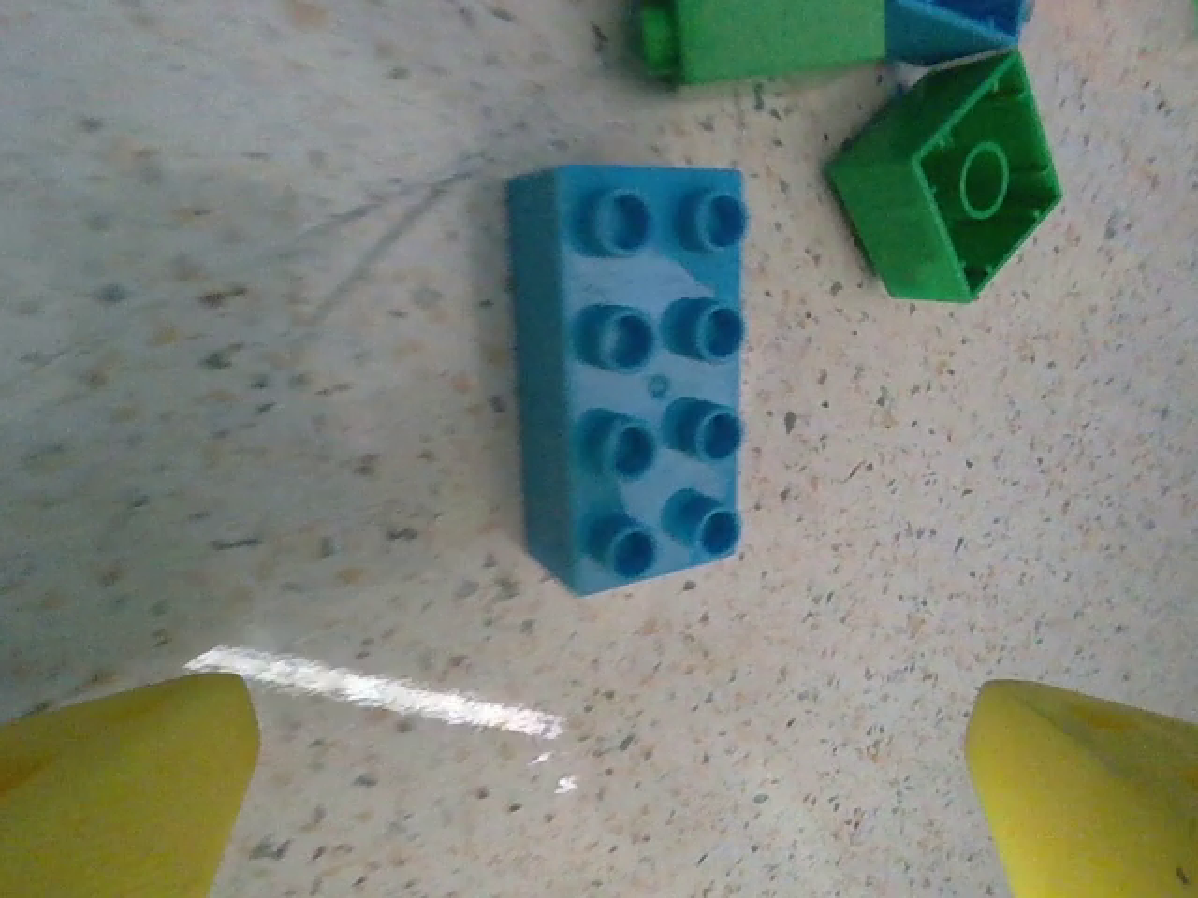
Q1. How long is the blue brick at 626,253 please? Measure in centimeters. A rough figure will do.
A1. Around 6 centimeters.

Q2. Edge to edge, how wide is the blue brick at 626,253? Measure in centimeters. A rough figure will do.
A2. Around 4 centimeters.

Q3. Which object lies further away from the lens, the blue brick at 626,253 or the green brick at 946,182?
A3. The green brick.

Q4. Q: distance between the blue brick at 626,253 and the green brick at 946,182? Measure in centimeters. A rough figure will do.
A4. Around 7 centimeters.

